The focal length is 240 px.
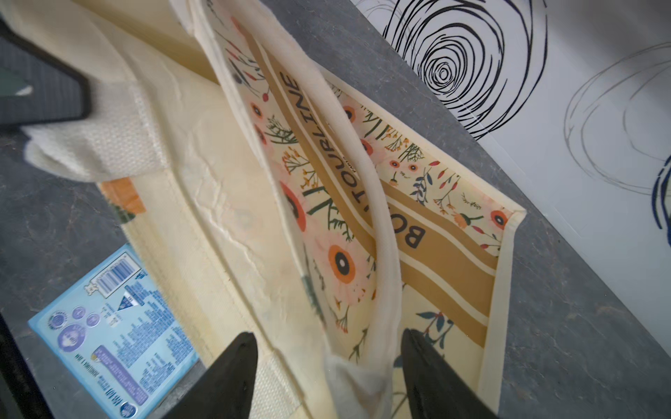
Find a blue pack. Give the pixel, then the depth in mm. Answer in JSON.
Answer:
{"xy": [112, 326], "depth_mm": 225}

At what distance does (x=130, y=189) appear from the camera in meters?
0.118

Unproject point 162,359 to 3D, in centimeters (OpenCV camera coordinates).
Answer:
(-15.9, 13.5, 22.5)

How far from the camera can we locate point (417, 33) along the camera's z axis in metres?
0.483

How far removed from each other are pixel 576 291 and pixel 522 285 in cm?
11.2

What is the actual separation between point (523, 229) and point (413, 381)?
1.555 ft

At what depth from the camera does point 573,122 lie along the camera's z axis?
37.5 cm

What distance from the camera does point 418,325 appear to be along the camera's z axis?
0.714ft

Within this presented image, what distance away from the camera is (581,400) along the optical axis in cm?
35.7

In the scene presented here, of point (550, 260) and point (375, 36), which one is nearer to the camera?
point (550, 260)

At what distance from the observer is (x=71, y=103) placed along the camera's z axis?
93mm

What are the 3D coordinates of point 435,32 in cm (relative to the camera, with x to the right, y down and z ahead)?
(21.0, -32.2, 45.9)

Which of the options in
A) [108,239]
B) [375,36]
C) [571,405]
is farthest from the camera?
[375,36]

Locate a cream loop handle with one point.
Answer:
(385, 224)

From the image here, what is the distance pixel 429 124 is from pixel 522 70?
0.157 m

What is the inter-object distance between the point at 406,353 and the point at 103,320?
284mm

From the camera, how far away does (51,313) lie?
22.0 centimetres

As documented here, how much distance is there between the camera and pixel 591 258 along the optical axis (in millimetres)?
448

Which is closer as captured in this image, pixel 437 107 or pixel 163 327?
pixel 163 327
